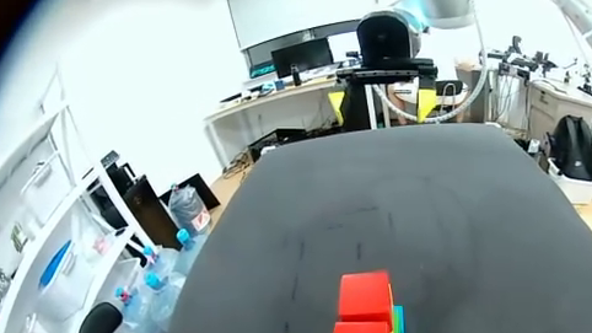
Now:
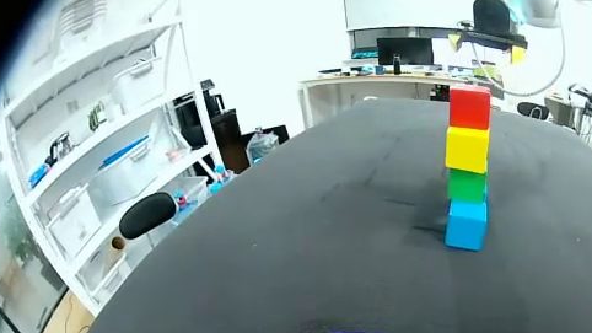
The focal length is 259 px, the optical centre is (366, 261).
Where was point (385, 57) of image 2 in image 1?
[282, 67]
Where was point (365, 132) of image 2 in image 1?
[266, 234]
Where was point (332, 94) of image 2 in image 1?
[238, 120]
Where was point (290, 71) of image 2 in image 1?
[191, 112]
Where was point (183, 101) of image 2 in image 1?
[93, 187]
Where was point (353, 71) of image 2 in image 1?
[253, 93]
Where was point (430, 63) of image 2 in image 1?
[330, 62]
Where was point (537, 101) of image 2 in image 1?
[449, 75]
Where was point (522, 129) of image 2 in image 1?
[442, 157]
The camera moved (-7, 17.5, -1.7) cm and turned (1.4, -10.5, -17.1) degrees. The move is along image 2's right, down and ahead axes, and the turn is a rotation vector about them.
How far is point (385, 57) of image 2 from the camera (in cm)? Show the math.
Same point in image 1: (282, 67)
Lens distortion: too large to triangulate
Depth ≈ 220.1 cm
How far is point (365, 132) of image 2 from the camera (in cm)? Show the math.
Same point in image 1: (266, 234)
Lens distortion: too large to triangulate
Depth ≈ 44.8 cm
